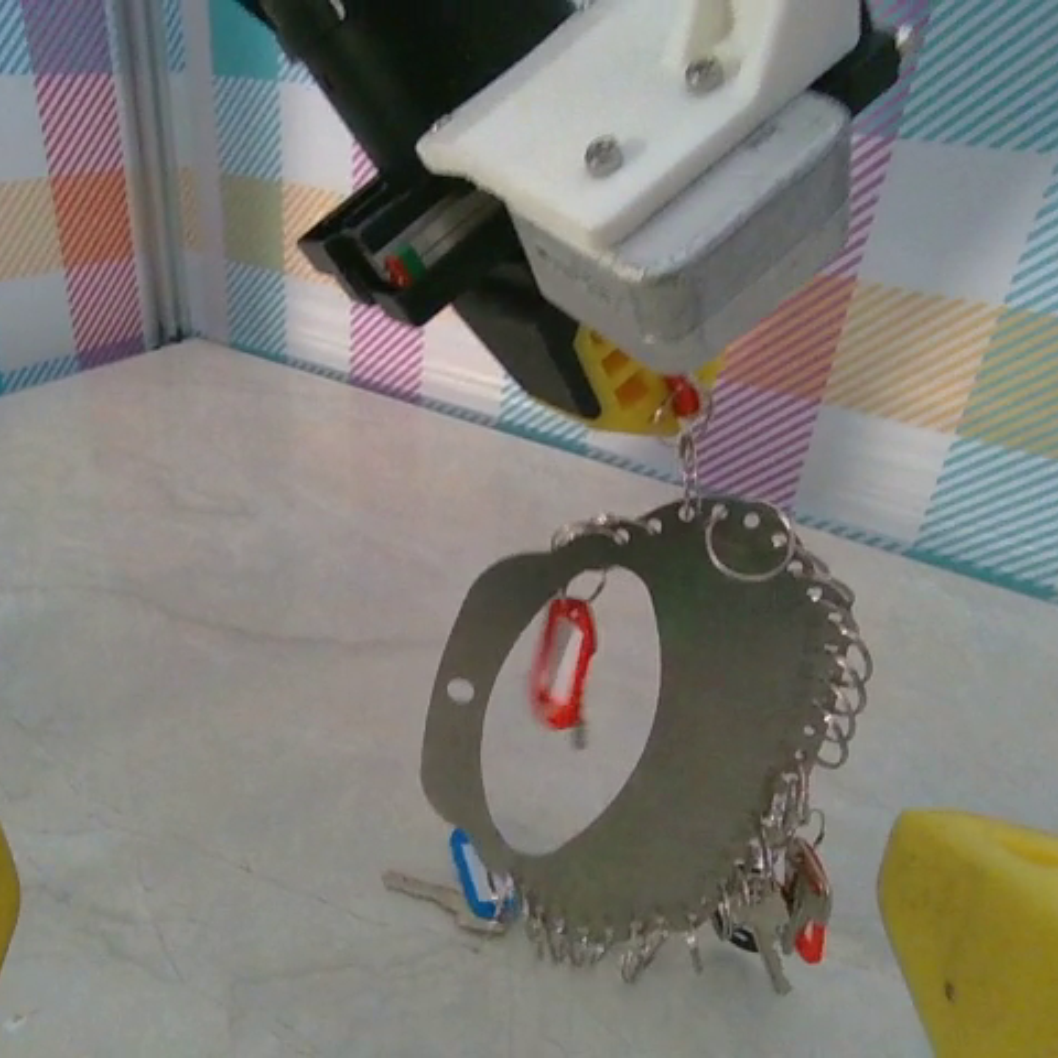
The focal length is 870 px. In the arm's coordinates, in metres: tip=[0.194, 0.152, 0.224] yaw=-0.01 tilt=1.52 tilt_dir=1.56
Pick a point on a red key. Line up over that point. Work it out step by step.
Red key: at (558, 657)
Spot straight below the gripper: below the picture
Gap right in the picture: about 0.043 m
Gap up in the picture: about 0.167 m
Picture right, in the arm's axes = (cos(yaw), sin(yaw)) = (cos(-0.01), sin(-0.01)) = (1.000, -0.010)
Picture up, in the arm's axes = (-sin(yaw), cos(yaw)) = (0.010, 1.000)
Move = gap right * picture right + gap up * picture up = 0.043 * (1.000, -0.010) + 0.167 * (0.010, 1.000) = (0.045, 0.167) m
Goal = tip + move = (0.194, 0.152) + (0.045, 0.167) = (0.239, 0.319) m
Length of the move = sqrt(0.045^2 + 0.167^2) = 0.173 m
Lined up before the move (within 0.02 m)? 0.173 >= 0.02, so no
